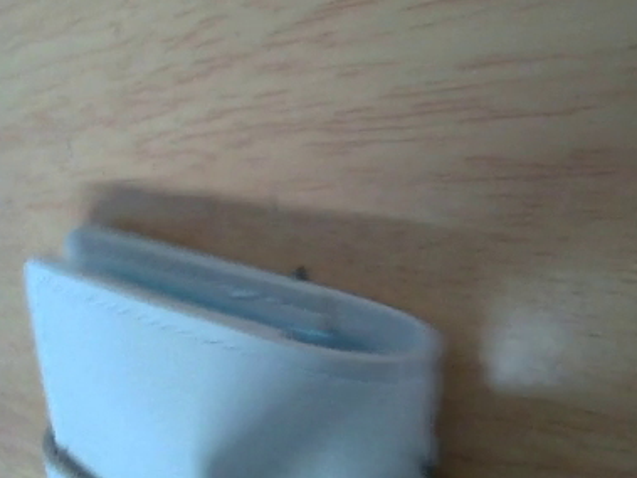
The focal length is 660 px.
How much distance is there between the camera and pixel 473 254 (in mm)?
80

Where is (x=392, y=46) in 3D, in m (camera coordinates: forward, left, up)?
(0.080, -0.009, 0.022)

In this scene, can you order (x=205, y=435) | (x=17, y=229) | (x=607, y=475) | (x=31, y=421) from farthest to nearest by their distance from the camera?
1. (x=31, y=421)
2. (x=17, y=229)
3. (x=205, y=435)
4. (x=607, y=475)

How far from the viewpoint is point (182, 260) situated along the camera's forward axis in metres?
0.109

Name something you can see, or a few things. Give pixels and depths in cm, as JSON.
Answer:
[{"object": "holder", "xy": [202, 387], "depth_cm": 9.5}]

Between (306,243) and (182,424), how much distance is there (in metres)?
0.034

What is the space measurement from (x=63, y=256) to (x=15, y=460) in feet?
0.259

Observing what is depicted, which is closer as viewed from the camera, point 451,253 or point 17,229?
point 451,253

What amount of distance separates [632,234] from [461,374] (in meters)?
0.028

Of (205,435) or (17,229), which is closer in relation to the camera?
(205,435)

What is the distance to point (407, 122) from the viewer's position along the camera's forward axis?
81mm

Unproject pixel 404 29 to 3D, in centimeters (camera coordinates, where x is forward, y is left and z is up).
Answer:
(7.9, -1.0, 2.4)

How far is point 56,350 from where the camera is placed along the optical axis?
12.3 cm

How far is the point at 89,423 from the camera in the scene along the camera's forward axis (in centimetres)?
12.1

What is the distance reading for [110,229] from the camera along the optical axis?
0.122 metres

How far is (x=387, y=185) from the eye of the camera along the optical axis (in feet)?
0.278

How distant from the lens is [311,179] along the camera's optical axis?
9.2 cm

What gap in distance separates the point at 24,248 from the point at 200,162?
0.061m
